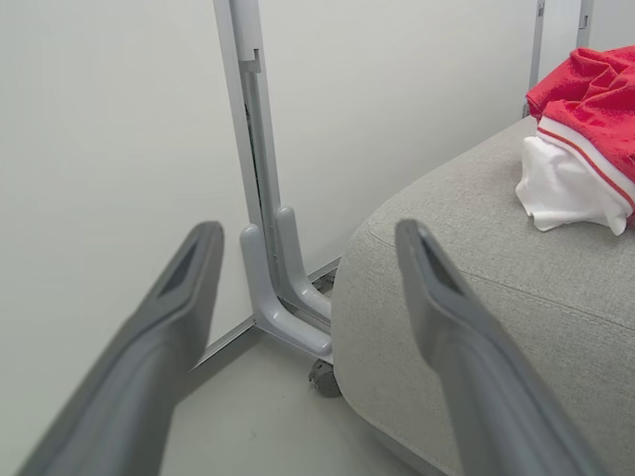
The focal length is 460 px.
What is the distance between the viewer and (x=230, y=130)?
2.126ft

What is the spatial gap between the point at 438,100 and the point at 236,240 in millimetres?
629

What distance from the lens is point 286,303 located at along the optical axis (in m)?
0.845

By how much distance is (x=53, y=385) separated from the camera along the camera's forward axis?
55.6cm

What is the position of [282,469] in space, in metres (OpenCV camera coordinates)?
(-0.047, 0.308, 0.627)

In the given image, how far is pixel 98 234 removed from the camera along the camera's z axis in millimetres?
546

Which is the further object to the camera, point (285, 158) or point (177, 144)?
point (285, 158)

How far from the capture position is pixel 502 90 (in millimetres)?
1313

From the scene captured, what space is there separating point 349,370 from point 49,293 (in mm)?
355

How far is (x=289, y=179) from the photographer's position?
2.533ft

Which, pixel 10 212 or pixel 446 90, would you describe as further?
pixel 446 90

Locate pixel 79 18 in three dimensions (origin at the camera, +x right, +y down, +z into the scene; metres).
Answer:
(-0.253, -0.234, 0.460)

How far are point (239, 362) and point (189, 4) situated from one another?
57.5 centimetres

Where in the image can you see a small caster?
[322,377]

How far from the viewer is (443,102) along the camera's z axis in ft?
3.536

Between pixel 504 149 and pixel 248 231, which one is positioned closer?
pixel 504 149

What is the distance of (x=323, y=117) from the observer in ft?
2.585

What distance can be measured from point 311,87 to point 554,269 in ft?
1.685
